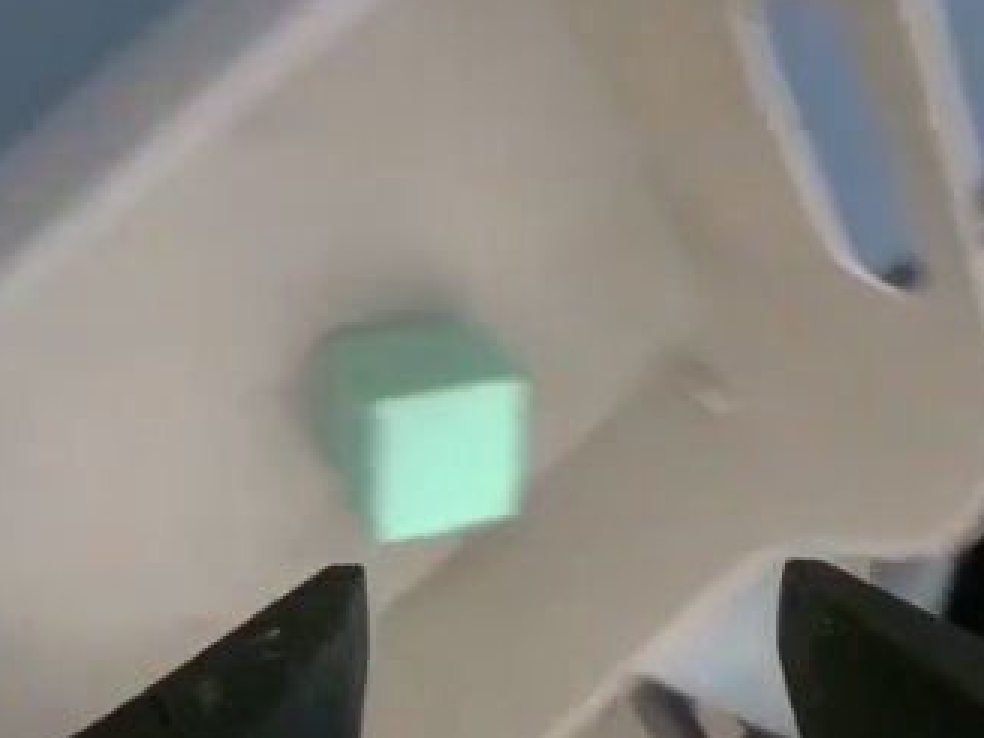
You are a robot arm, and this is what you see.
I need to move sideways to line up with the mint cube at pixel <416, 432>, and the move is 0.9in to the left.
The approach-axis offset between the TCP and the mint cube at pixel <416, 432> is 2.9in.
